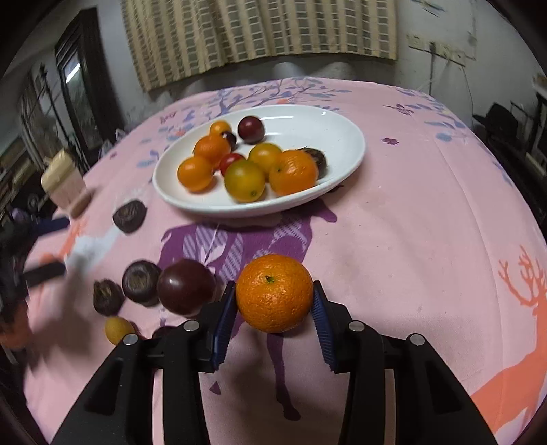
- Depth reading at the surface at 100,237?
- 0.216 metres
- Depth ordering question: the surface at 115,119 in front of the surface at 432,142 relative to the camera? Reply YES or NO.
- NO
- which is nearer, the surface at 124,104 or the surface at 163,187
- the surface at 163,187
